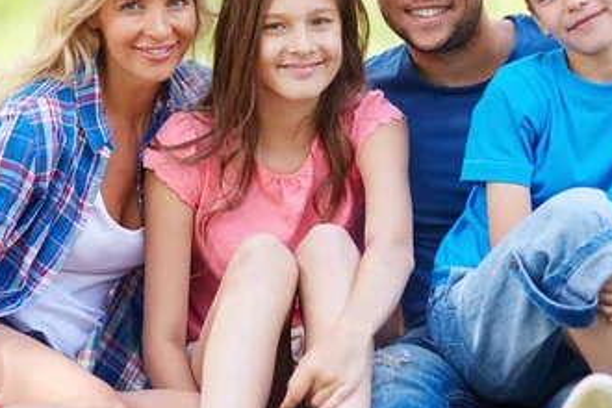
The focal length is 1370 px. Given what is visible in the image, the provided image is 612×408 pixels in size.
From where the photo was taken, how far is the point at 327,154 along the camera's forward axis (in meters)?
3.10

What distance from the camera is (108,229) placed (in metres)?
3.08

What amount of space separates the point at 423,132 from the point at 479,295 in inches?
31.3

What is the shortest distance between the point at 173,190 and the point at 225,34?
1.26ft

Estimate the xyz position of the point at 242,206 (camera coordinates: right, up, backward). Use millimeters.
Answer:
(-145, -6, -3099)

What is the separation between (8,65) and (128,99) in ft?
0.97

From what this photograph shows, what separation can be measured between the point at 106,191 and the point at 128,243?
0.13m

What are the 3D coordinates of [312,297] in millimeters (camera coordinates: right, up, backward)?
(13, -188, -2747)

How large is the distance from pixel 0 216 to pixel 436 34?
1.14 metres

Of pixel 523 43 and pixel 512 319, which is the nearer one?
pixel 512 319

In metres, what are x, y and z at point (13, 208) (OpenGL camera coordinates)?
(-0.62, -0.01, -2.88)

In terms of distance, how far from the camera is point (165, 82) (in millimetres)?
3316

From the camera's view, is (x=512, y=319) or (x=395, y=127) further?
(x=395, y=127)

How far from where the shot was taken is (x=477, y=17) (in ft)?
11.1

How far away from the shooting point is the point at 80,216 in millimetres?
3027

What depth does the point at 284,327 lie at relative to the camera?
2796mm

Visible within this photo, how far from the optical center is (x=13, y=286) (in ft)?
9.63

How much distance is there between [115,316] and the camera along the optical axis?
10.5 ft

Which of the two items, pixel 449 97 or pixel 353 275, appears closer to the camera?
pixel 353 275

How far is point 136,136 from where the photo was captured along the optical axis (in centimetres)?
321

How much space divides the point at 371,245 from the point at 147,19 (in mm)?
744
